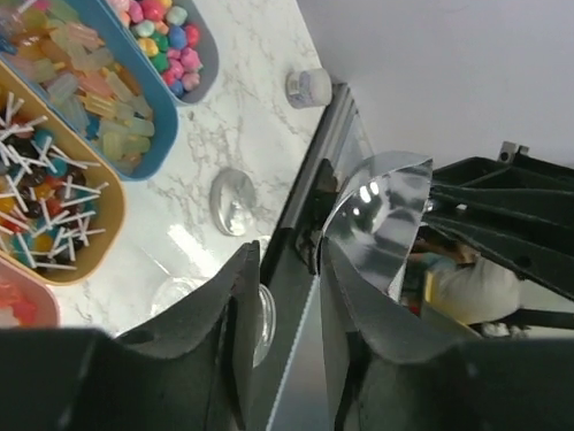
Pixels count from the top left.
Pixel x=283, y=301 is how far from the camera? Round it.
Around 69 centimetres
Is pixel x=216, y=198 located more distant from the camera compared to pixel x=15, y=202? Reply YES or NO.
YES
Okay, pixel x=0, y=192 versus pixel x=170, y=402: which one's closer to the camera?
Pixel x=170, y=402
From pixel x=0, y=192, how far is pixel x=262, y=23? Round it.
Around 46 centimetres
